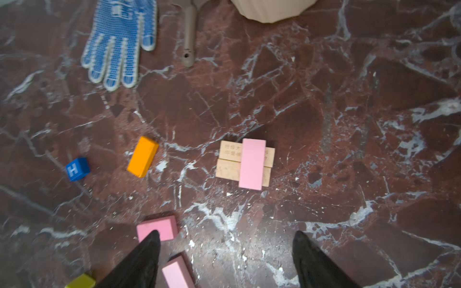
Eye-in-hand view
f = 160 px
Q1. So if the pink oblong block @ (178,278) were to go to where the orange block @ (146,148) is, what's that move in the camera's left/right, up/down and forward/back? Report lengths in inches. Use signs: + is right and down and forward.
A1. -2.2, -7.1, 0.8

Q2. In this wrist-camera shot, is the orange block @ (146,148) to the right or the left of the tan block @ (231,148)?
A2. left

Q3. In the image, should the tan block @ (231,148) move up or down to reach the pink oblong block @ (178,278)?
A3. down

